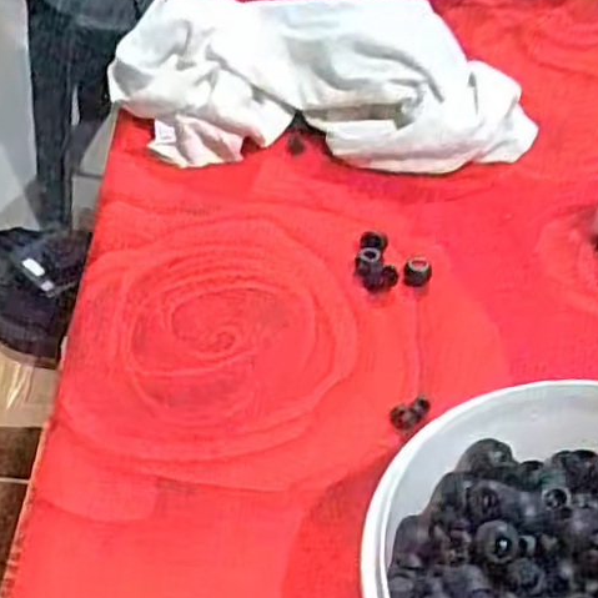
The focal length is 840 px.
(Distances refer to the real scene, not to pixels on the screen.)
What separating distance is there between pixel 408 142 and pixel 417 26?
0.219 feet

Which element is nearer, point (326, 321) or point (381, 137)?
point (326, 321)

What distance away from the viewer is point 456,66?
0.526m

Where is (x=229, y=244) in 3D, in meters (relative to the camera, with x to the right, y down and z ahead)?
(-0.040, -0.030, 0.483)

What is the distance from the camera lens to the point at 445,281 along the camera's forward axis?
0.463 meters

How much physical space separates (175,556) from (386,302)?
182 mm

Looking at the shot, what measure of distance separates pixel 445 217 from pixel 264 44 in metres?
0.159

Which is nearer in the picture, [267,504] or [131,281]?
[267,504]

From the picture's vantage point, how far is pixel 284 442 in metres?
0.381

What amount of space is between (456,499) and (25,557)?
178mm

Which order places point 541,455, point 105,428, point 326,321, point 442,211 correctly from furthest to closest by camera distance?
point 442,211 → point 326,321 → point 105,428 → point 541,455

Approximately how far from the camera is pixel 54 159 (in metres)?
1.307

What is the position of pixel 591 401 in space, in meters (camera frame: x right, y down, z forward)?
(0.109, 0.038, 0.308)

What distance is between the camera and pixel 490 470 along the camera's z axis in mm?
313

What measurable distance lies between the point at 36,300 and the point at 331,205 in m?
0.440

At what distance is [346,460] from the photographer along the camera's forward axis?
373 mm

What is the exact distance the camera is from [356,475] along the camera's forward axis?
1.207ft

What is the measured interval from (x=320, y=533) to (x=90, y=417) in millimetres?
123

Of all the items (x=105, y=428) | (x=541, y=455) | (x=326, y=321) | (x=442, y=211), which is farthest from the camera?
(x=442, y=211)

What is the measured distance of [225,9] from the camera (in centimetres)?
55.1

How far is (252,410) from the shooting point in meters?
0.397

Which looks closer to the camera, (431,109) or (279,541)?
(279,541)

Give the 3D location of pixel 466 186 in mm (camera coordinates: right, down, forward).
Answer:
(102, -67, 522)
